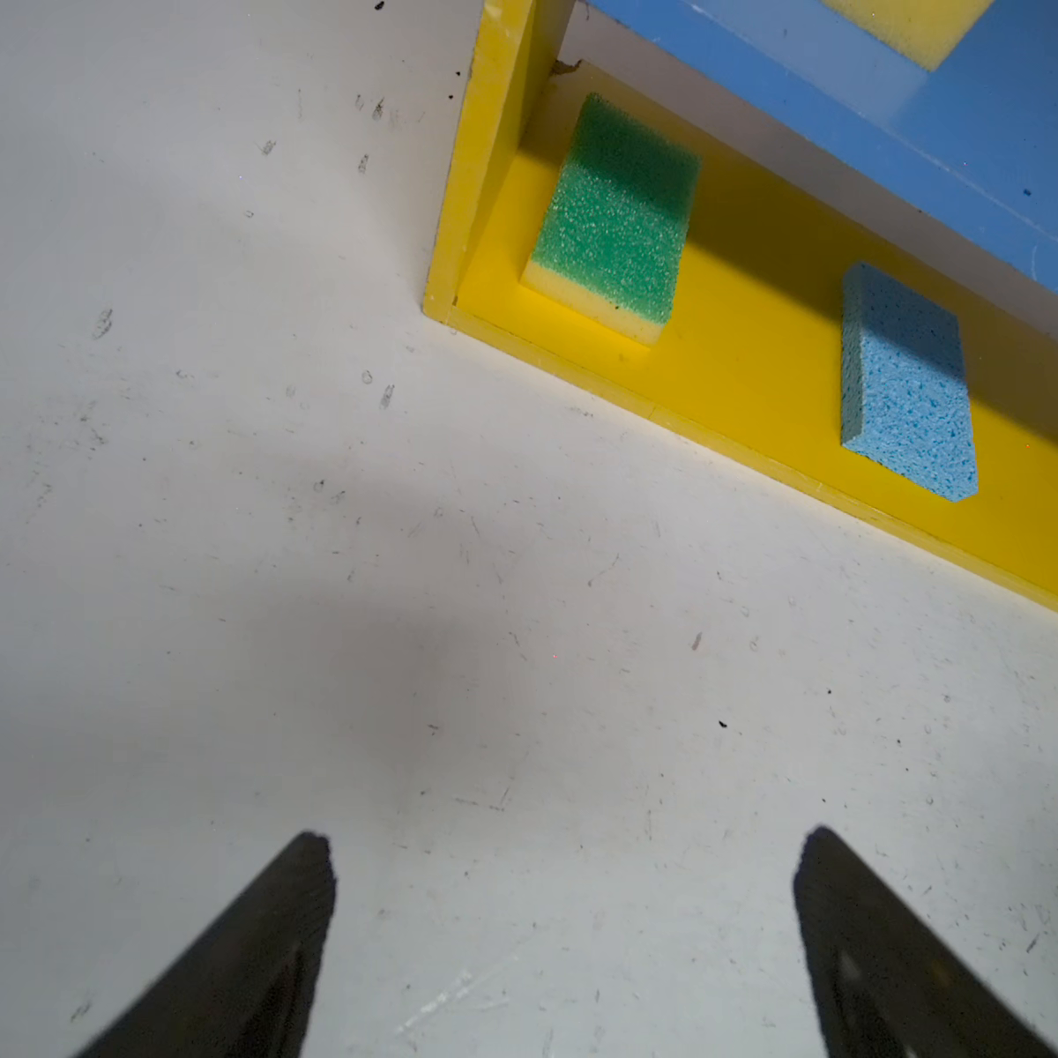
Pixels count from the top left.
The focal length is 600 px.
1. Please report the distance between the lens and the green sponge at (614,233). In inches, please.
About 10.7 inches.
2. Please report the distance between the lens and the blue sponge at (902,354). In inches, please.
About 12.9 inches.
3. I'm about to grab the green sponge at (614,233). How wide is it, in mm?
Somewhere near 65 millimetres.
